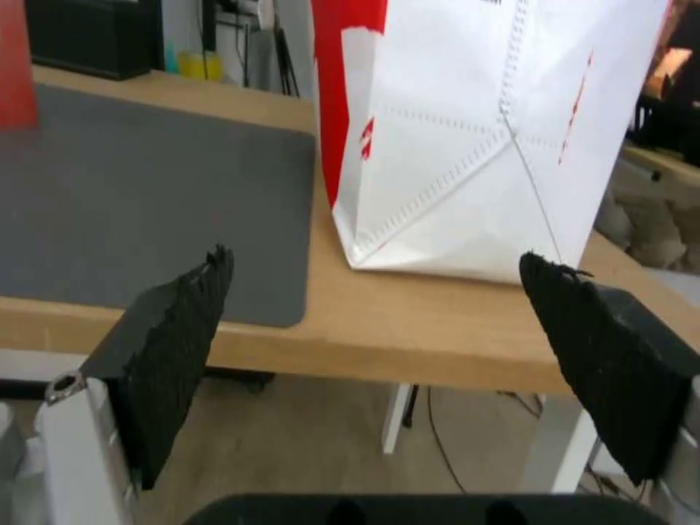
Checking the spot at (270, 30) against the spot at (284, 337), the one with less depth is the spot at (284, 337).
Along the camera's viewing axis, the spot at (63, 267) is 226 millimeters out.
Checking the spot at (158, 408) against the spot at (136, 114), the one with less depth is the spot at (158, 408).
The spot at (318, 31) has a depth from the camera of 285 millimeters.
distance from the spot at (136, 114) to the spot at (284, 337) is roughly 396 millimeters
A straight line from the spot at (318, 31) to the spot at (158, 408) would be 263 millimeters long.
The real-world distance between the spot at (63, 267) and the spot at (270, 30) is approximately 2553 millimeters.
